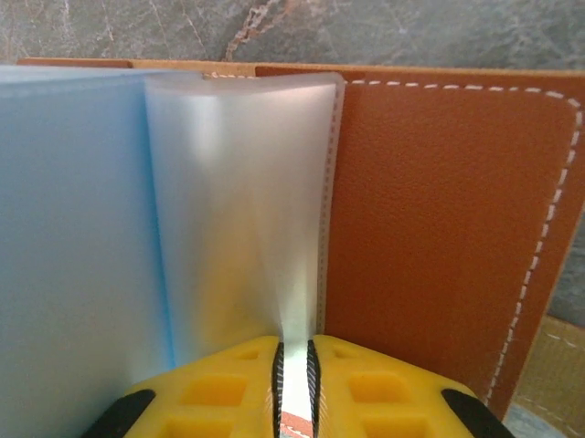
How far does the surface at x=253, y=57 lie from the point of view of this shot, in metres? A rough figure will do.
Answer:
Roughly 0.08 metres.
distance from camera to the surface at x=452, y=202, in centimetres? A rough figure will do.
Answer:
About 6 centimetres.
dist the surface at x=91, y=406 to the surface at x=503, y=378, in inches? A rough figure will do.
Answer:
Looks like 3 inches.
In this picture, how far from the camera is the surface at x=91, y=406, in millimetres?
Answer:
The surface at x=91, y=406 sits about 60 millimetres away.
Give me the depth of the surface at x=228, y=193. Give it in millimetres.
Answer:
I'd estimate 66 millimetres.
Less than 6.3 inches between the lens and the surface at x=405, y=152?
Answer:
Yep
